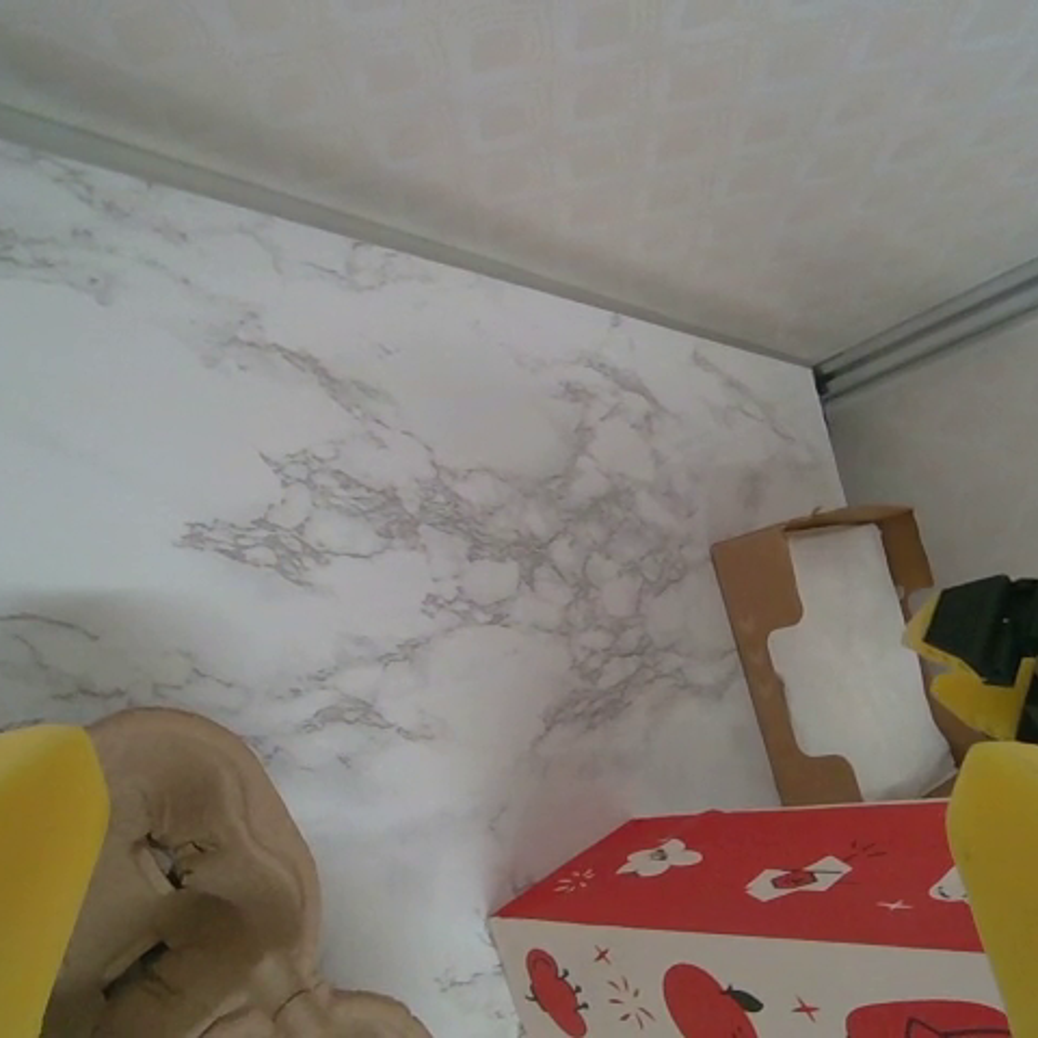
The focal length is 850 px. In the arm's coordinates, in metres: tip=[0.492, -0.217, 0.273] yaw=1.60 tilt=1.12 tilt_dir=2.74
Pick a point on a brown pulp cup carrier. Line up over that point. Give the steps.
Brown pulp cup carrier: at (200, 928)
Where the gripper would land: (21, 856)
Gap right in the image ≈ 0.054 m
Gap up in the image ≈ -0.022 m
Image right, in the arm's axes = (cos(yaw), sin(yaw)) = (cos(1.60), sin(1.60)) = (-0.029, 1.000)
Image up, in the arm's axes = (-sin(yaw), cos(yaw)) = (-1.000, -0.029)
Move = gap right · image right + gap up · image up = 0.054 · (-0.029, 1.000) + (-0.022) · (-1.000, -0.029) = (0.020, 0.055) m
New position = tip + move = (0.492, -0.217) + (0.020, 0.055) = (0.512, -0.162) m
Length of the move = √(0.020² + 0.055²) = 0.059 m
Lined up before the move (within 0.02 m)? 0.059 ≥ 0.02, so no
